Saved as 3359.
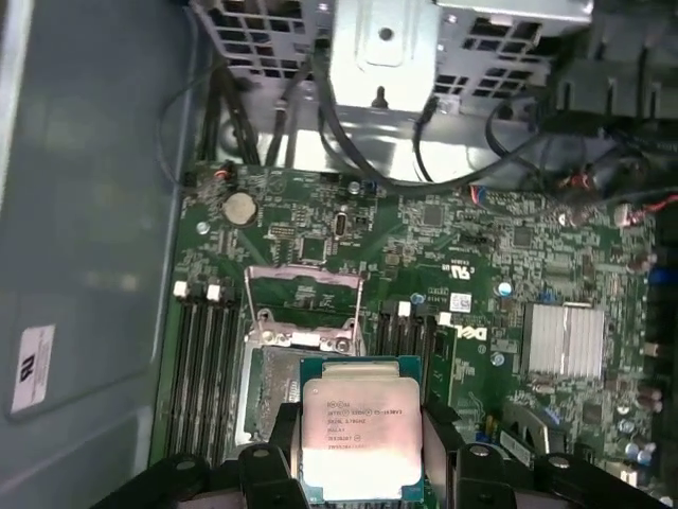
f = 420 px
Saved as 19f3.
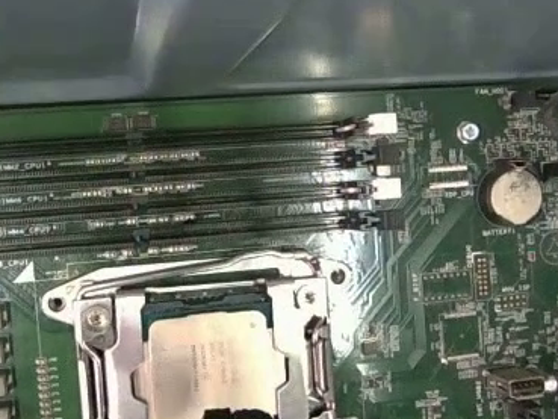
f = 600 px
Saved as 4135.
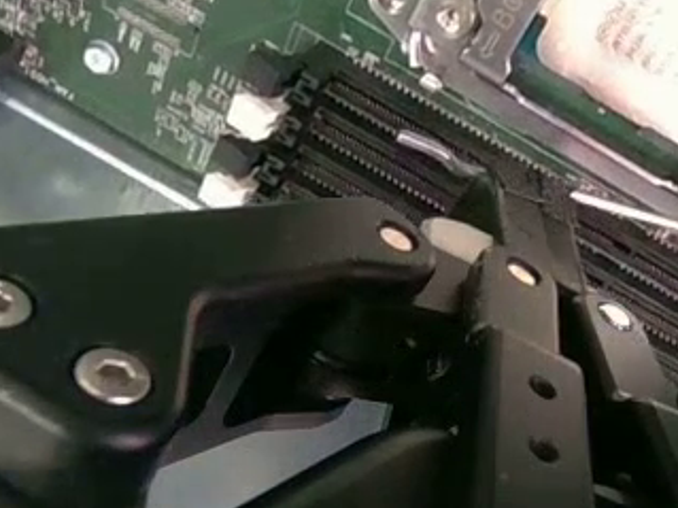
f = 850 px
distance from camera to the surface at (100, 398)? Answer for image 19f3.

Depth: 7.3 inches.

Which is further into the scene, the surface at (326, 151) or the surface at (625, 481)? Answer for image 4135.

The more distant is the surface at (326, 151).

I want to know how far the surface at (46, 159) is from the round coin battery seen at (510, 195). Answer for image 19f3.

Best guess: 6.2 inches.

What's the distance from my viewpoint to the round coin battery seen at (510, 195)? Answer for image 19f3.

Roughly 8.7 inches.

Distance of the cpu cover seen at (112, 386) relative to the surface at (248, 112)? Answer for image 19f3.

My estimate is 3.9 inches.

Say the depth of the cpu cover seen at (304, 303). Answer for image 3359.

Somewhere near 10.5 inches.

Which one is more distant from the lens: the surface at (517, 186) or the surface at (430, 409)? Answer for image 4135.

The surface at (517, 186), by depth.

